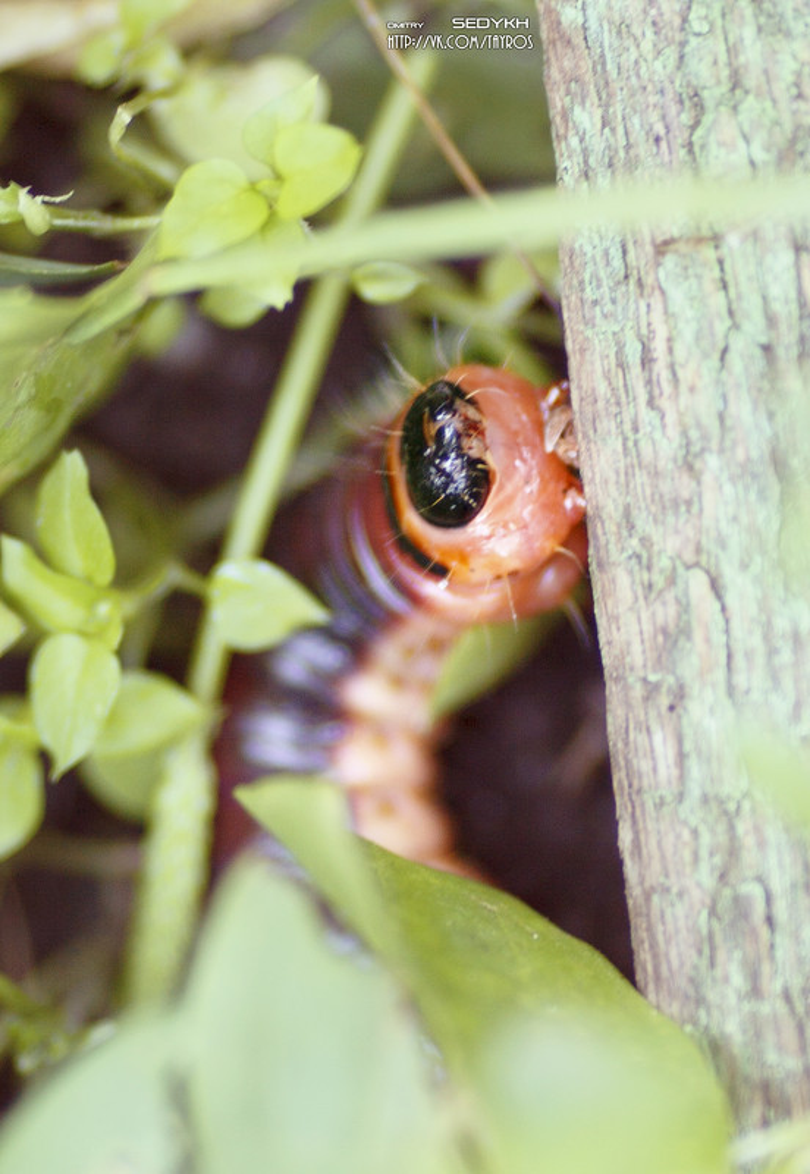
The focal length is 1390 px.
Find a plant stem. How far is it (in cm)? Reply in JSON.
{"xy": [250, 539], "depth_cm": 7.5}
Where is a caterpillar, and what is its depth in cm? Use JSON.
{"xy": [410, 598], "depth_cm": 7.8}
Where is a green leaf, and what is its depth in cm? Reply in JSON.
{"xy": [235, 109], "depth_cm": 7.3}
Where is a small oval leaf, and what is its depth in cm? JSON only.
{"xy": [72, 694], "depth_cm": 6.4}
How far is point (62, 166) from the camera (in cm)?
9.3
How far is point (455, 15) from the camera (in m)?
0.081
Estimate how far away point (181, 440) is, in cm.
9.8
